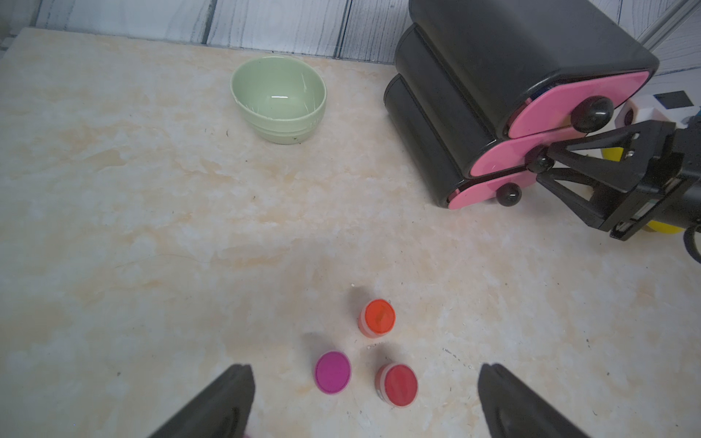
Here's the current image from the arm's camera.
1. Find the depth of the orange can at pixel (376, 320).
Its depth is about 23.2cm.
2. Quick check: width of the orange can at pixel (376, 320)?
About 3.7cm across.
